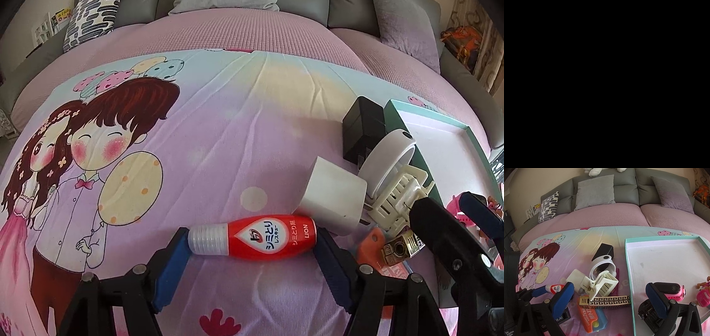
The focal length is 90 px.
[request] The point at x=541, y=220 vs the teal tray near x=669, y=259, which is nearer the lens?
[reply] teal tray near x=669, y=259
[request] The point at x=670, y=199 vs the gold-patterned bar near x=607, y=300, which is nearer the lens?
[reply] gold-patterned bar near x=607, y=300
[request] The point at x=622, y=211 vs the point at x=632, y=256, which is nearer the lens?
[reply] point at x=632, y=256
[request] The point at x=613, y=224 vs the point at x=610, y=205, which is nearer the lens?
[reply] point at x=613, y=224
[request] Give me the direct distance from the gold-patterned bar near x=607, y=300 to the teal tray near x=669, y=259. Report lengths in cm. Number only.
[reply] 17.2
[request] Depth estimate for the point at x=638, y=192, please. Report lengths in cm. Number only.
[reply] 70.7
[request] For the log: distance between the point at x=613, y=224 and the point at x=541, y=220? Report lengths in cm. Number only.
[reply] 109.5
